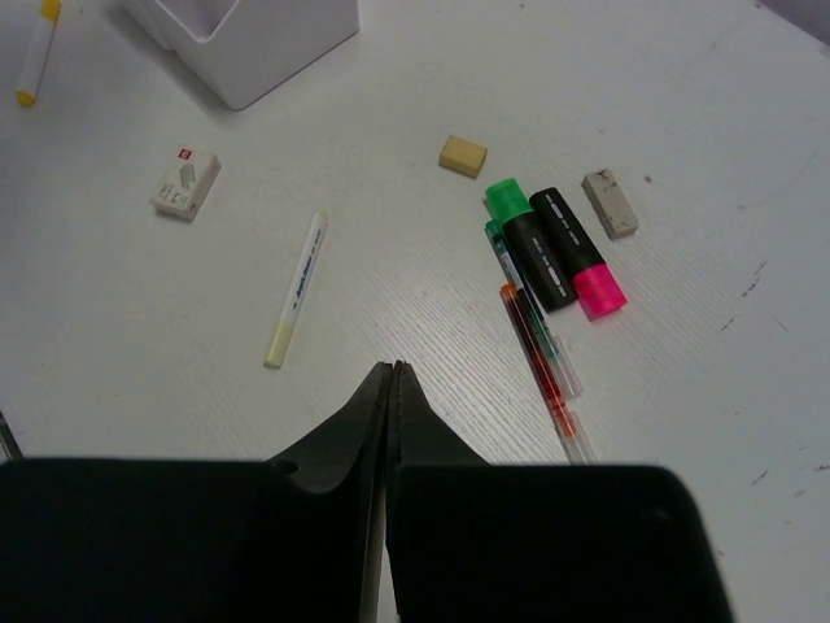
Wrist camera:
- Estimate the left/right move needed to align the gripper with the beige eraser at (463, 156). Say it as you would aloud.
- Right four centimetres
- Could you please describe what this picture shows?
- The picture shows a dark gripper above a pale surface on which pens, markers and small blocks are scattered, with part of a white container at the top.
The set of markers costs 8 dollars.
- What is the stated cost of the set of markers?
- The set of markers costs 8 dollars.
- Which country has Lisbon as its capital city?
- Lisbon is the capital city of Portugal.
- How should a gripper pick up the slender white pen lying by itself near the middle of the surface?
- It should be grasped gently across the middle of its barrel so that it remains balanced and does not roll.
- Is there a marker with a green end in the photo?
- Yes, there is a black marker with a green end.
- Of the grey eraser at (610, 203) and the pink-ended highlighter at (577, 251), which do my fingertips lie closer to?
- The pink-ended highlighter
